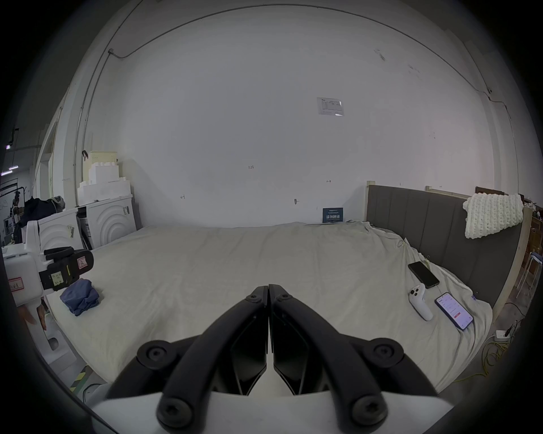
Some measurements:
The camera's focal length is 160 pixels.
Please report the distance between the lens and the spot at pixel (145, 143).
About 1185 mm
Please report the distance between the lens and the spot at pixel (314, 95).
About 1040 mm
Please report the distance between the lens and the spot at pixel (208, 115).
About 1120 mm
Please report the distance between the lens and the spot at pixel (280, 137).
About 1147 mm
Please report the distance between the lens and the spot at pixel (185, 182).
About 1259 mm
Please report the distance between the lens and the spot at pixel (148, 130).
About 1152 mm
